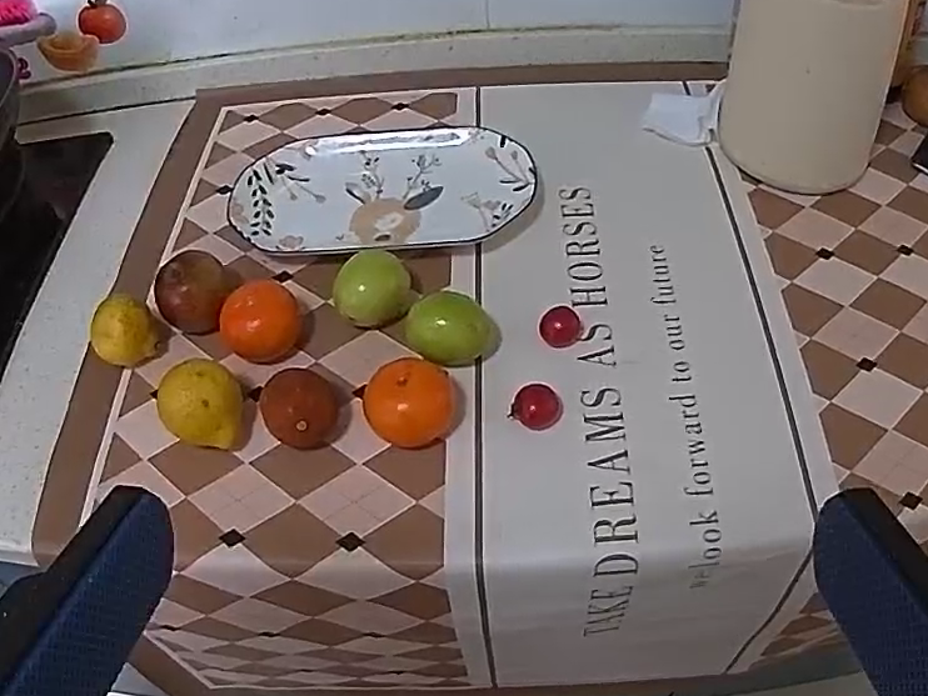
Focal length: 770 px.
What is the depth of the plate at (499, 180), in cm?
70.0
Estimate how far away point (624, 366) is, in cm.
56.2
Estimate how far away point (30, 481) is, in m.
0.51
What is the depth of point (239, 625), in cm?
51.7
